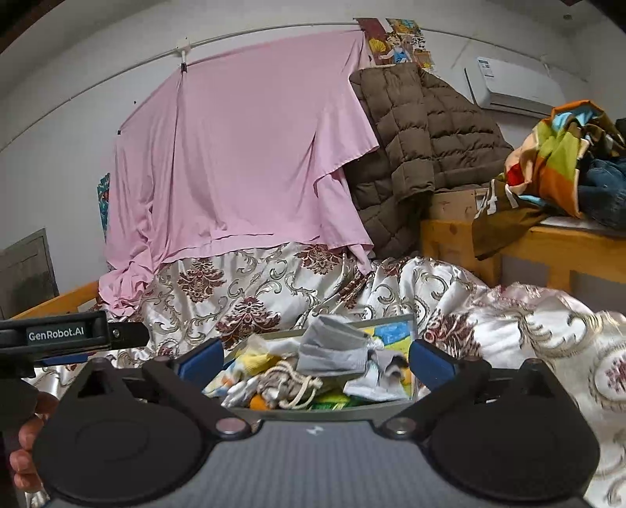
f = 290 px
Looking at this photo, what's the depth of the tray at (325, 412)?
approx. 30.0 cm
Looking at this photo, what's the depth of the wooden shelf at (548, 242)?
approx. 33.8 cm
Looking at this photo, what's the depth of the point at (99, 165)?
approx. 110.0 cm
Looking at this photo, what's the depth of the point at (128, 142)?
approx. 107.4 cm
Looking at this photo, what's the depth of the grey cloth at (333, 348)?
approx. 35.0 cm
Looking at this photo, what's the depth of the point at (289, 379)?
approx. 35.0 cm
